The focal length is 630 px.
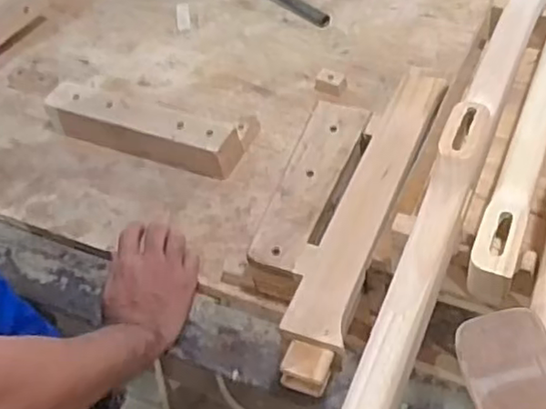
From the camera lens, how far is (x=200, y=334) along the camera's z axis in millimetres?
757

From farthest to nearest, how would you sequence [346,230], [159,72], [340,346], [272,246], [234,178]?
1. [159,72]
2. [234,178]
3. [272,246]
4. [346,230]
5. [340,346]

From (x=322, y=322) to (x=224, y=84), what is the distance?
0.526 meters

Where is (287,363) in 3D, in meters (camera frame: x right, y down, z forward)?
(0.015, 0.135, 0.561)

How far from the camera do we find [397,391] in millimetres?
424

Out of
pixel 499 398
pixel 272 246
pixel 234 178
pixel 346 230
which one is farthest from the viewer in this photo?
pixel 234 178

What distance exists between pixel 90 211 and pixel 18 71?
13.36 inches

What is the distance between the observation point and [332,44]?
1011mm

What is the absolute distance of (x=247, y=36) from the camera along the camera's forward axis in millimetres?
1055

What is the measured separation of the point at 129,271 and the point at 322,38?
499 millimetres

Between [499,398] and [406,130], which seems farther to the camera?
[406,130]

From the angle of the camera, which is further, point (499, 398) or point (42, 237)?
point (42, 237)

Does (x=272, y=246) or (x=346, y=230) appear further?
(x=272, y=246)

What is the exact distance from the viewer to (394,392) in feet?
1.390

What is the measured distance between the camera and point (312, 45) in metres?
1.015

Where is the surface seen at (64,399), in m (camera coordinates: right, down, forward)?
(-0.163, 0.156, 0.570)

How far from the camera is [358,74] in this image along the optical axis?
95.8 cm

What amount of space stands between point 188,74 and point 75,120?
7.03 inches

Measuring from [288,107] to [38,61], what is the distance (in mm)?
436

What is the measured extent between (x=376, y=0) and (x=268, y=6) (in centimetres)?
18.9

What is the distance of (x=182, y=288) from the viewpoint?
0.773 m

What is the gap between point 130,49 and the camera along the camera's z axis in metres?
1.076

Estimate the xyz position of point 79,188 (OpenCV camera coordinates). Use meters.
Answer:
(-0.247, -0.024, 0.897)
